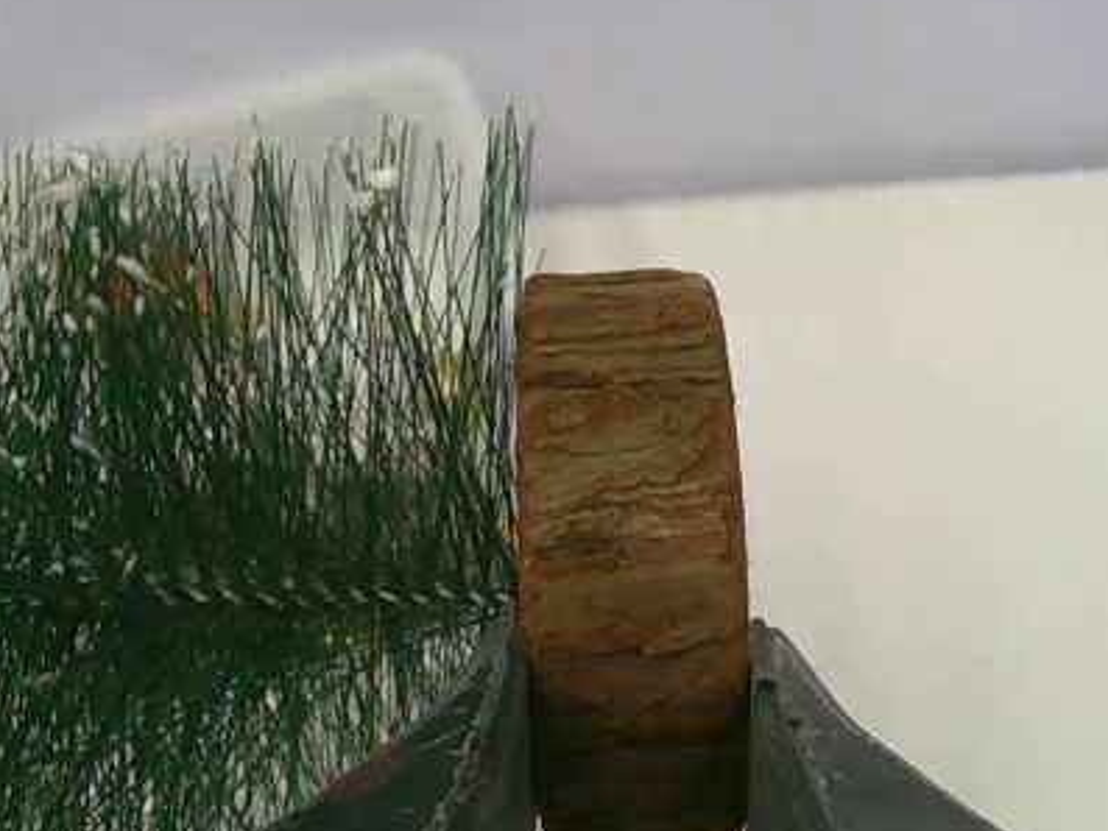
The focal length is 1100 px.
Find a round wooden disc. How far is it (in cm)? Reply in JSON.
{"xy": [634, 570], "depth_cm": 12.5}
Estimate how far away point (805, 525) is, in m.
0.535
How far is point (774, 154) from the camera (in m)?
0.629
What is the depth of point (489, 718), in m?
0.107
